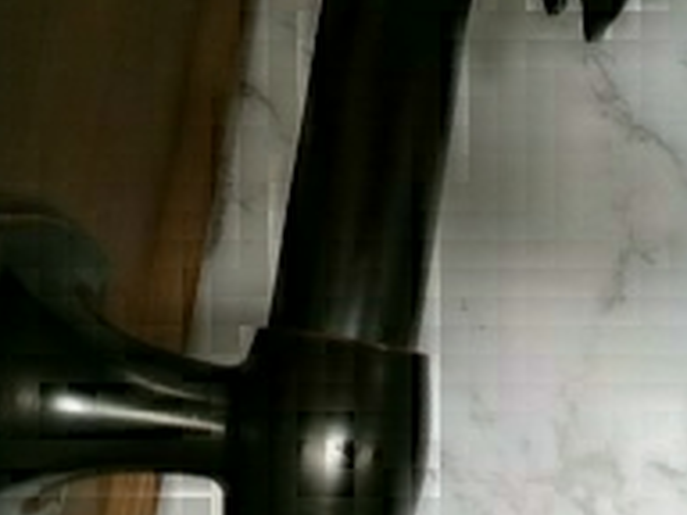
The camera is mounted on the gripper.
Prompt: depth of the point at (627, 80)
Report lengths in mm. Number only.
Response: 220

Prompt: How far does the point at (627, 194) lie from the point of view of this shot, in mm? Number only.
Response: 217

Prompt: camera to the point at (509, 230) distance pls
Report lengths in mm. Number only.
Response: 220

